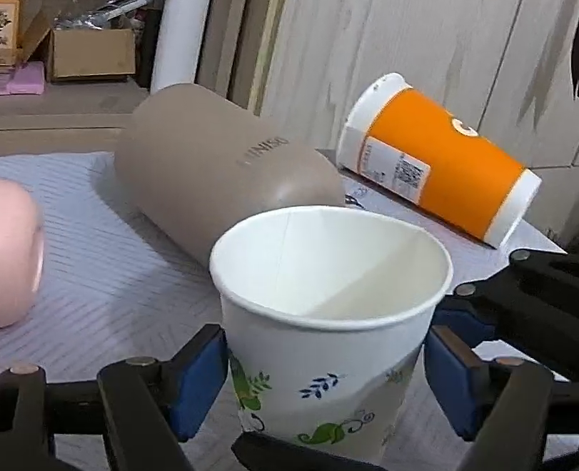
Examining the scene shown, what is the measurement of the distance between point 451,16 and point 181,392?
0.685m

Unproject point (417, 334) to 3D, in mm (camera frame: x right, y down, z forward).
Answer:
(31, 24, 126)

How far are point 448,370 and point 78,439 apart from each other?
0.126 metres

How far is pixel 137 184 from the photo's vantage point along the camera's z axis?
0.843 ft

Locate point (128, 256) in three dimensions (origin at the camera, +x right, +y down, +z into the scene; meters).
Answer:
(-0.082, 0.011, 0.263)

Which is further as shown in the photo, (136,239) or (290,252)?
(136,239)

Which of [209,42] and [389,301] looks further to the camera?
[209,42]

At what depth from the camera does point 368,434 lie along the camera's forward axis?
0.137 meters

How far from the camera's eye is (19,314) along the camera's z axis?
0.195m

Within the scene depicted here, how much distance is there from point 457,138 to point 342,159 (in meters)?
0.087

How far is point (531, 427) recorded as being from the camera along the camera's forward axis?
0.240 ft

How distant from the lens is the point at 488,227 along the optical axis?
1.129ft

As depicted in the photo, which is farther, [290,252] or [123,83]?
[123,83]

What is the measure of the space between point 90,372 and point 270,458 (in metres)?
0.099

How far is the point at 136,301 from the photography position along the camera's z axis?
23.7 cm

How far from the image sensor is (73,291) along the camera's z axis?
0.757 ft

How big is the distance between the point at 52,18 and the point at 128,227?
1.964 ft

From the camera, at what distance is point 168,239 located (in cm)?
28.3

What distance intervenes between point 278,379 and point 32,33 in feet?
2.449

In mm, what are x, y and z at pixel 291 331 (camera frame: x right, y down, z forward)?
(0, 21, 117)

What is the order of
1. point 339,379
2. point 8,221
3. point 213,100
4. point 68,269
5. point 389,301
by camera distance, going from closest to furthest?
point 339,379
point 389,301
point 8,221
point 68,269
point 213,100

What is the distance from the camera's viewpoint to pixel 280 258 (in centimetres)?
16.1

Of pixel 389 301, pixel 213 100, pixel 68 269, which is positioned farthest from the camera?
pixel 213 100
